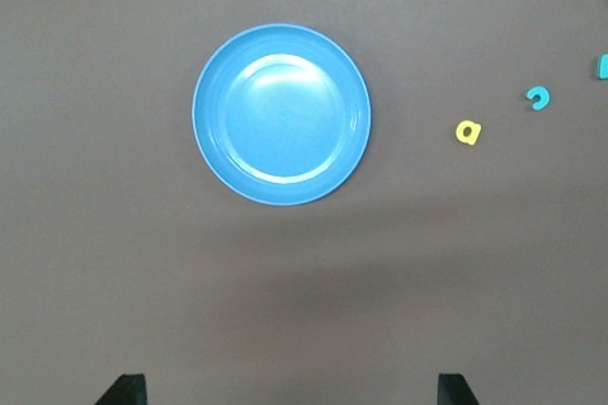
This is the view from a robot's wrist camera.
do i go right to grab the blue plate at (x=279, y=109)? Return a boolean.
False
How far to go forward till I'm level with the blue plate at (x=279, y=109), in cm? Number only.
40.4
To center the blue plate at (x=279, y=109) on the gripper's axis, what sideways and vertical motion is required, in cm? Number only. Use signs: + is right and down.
[-4.1, -12.7]
